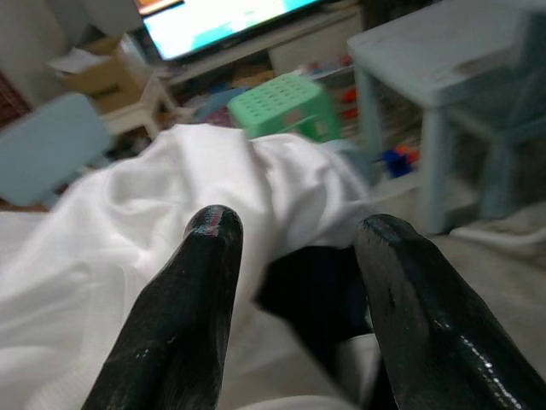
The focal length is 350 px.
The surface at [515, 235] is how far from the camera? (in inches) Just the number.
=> 36.3
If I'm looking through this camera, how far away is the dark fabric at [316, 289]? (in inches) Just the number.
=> 10.8
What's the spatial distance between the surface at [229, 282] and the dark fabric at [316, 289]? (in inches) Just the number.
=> 8.2
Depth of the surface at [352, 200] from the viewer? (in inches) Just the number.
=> 11.8
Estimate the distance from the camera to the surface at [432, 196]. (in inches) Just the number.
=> 36.9
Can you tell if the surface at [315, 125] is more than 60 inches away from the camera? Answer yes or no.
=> No
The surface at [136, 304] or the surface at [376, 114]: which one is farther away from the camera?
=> surface at [376, 114]
